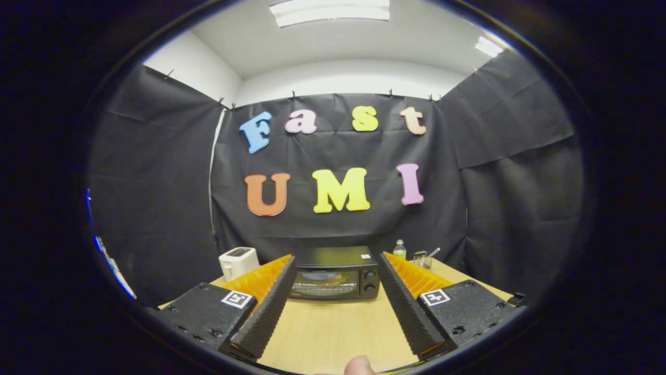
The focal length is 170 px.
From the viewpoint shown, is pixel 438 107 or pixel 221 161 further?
pixel 438 107

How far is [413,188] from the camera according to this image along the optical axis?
1.067 m

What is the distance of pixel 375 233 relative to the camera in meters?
1.019

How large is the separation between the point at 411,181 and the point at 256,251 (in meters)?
1.169

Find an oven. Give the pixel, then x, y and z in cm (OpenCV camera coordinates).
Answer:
(335, 273), at (-0.7, 29.0, 48.8)

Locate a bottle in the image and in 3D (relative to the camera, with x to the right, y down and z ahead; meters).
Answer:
[399, 249], at (0.274, 0.283, 0.686)

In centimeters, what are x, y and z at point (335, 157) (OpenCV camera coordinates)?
(-1.9, -28.8, 112.9)

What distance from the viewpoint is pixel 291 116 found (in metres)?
1.178

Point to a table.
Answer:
(333, 328)

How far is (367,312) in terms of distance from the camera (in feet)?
1.402

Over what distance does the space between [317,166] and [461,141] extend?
115.1 cm

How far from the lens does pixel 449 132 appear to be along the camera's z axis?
1.129 m

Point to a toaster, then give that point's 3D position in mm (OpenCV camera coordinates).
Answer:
(239, 262), at (-417, 328, 575)

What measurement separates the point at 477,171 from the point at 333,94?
1329 millimetres

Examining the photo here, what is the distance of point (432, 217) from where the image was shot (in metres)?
1.039

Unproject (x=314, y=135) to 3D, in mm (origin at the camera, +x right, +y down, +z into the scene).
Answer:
(-169, -479, 1144)

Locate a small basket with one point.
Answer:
(421, 259)

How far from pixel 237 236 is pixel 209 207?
0.340 metres

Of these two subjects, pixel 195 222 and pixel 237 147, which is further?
pixel 237 147

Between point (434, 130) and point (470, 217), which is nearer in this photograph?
point (470, 217)

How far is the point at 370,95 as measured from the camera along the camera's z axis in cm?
123.6

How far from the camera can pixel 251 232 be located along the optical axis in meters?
1.004
